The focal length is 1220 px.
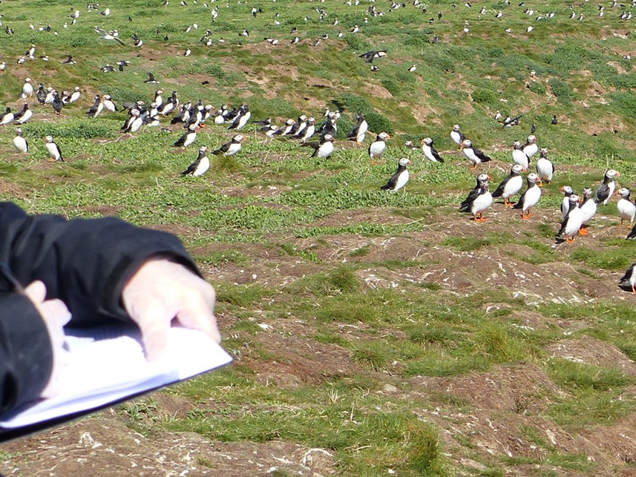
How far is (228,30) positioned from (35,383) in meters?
44.8

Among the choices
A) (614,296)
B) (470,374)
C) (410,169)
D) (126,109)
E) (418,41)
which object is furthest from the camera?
(418,41)

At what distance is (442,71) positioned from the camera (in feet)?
123

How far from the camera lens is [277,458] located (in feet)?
34.6

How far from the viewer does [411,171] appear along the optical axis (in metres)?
24.7

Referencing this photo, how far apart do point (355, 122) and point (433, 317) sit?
56.5 feet

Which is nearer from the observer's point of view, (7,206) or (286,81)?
(7,206)

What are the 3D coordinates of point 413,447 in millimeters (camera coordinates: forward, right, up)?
(11040, 864, -1877)

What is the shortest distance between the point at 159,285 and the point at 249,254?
46.5 ft

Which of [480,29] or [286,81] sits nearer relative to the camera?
[286,81]

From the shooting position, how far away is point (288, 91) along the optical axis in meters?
34.9

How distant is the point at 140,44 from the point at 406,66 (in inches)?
370

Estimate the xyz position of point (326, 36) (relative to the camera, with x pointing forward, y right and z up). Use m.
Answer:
(42.46, 0.29, 7.05)

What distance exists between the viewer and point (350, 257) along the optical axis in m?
17.5

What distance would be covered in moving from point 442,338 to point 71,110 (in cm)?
2052

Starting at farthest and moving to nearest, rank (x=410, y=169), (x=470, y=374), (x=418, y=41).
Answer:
(x=418, y=41), (x=410, y=169), (x=470, y=374)

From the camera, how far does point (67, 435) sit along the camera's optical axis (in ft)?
33.7

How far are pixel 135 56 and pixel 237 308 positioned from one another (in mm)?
25664

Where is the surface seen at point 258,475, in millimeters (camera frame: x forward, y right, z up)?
(10095, -478, -1925)

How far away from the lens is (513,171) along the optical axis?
26.1m

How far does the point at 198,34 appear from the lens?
45.7 metres

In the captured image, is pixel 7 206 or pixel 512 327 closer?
pixel 7 206

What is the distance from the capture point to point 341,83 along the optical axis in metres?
35.4
